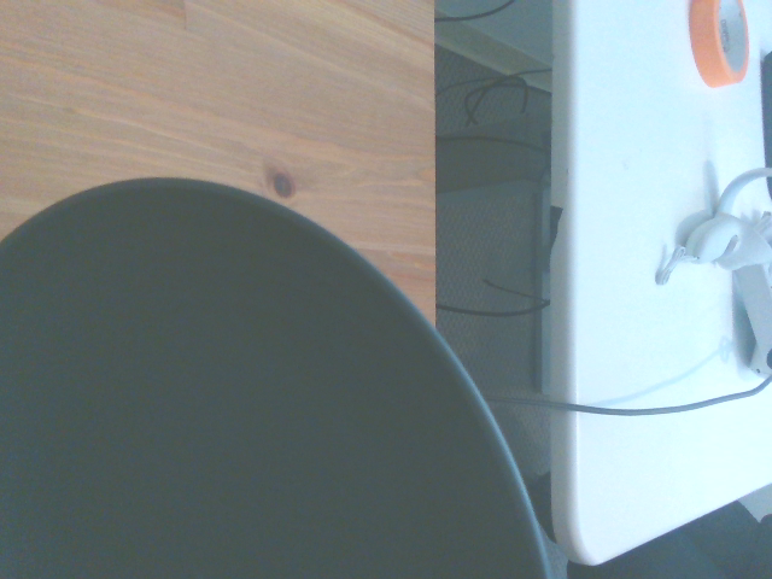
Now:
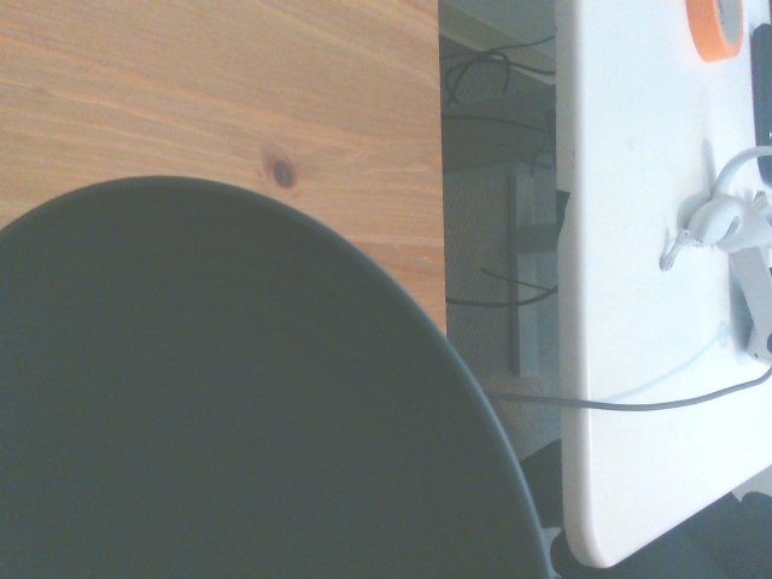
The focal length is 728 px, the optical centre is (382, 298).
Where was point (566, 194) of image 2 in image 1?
[559, 210]
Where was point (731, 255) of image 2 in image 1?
[734, 272]
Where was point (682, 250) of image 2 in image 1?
[678, 265]
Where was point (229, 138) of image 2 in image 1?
[234, 152]
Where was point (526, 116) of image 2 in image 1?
[534, 137]
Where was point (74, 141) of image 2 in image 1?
[97, 153]
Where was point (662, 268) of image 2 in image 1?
[658, 282]
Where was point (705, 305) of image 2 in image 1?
[704, 320]
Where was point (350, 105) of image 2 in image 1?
[347, 125]
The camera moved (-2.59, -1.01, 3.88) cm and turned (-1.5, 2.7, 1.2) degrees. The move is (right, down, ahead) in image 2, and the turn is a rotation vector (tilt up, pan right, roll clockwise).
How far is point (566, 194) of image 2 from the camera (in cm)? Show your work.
Same point in image 1: (559, 210)
Lens distortion: small
With the camera's turn undone = (559, 210) rotated by (1.5, -2.7, -1.2) degrees = (522, 188)
Parallax in x = 522 − 566 = -44 px
Pixels from centre = 522 − 382 = 140 px
Depth = (focal length × move right − pixels from centre × move ahead) / parallax = (728 × (-2.59) − 140 × 3.88) / (-44) = (-1885.52 − 543.2) / (-44) = -2428.72 / (-44) = 55.2 cm
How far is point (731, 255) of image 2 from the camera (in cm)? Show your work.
Same point in image 1: (734, 272)
Lens distortion: small
With the camera's turn undone = (734, 272) rotated by (1.5, -2.7, -1.2) degrees = (692, 247)
Parallax in x = 692 − 731 = -39 px
Pixels from centre = 692 − 382 = 310 px
Depth = (focal length × move right − pixels from centre × move ahead) / parallax = (728 × (-2.59) − 310 × 3.88) / (-39) = (-1885.52 − 1202.8) / (-39) = -3088.32 / (-39) = 79.2 cm
